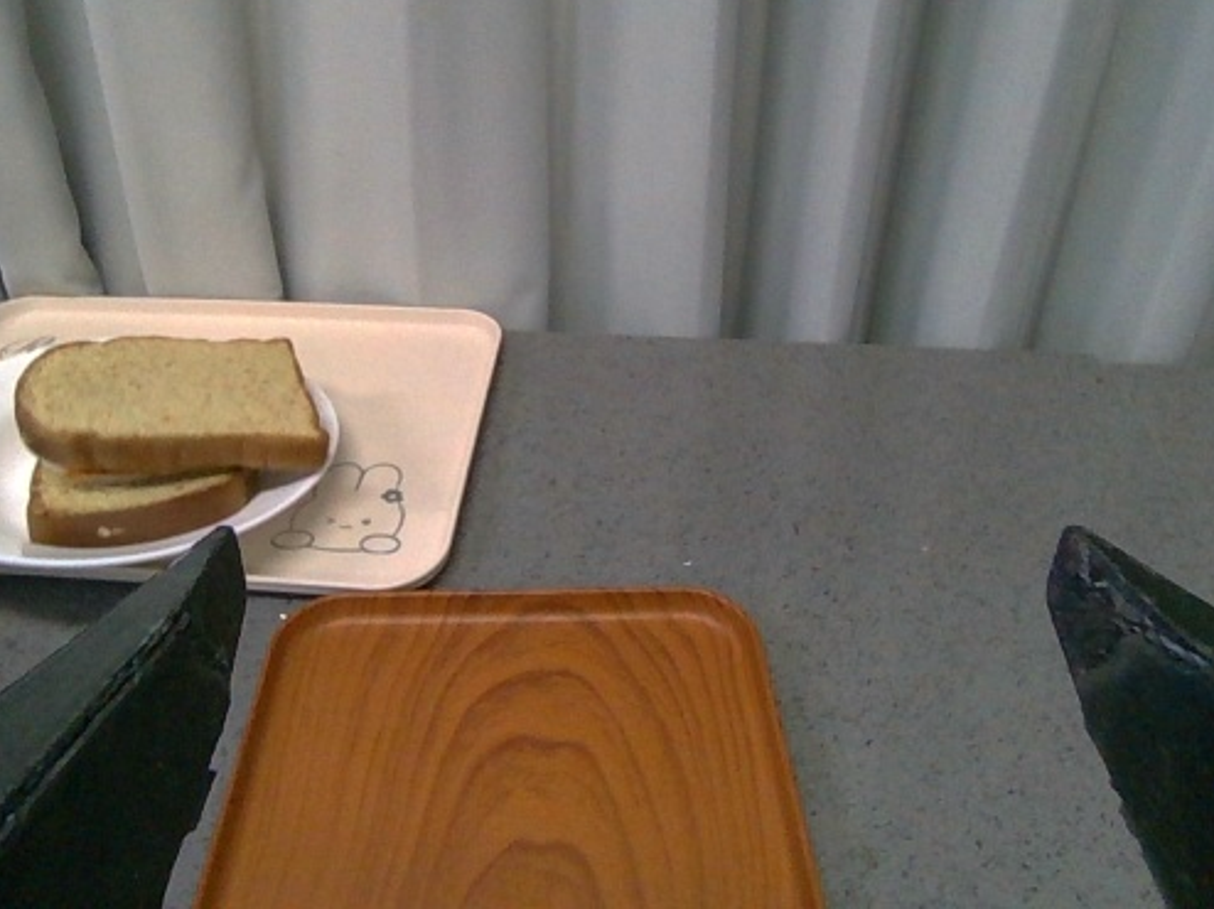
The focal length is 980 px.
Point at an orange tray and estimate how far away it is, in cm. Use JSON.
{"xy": [563, 750], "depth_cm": 39.8}
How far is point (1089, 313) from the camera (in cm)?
68.1
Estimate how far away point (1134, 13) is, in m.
0.59
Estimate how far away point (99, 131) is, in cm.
64.1
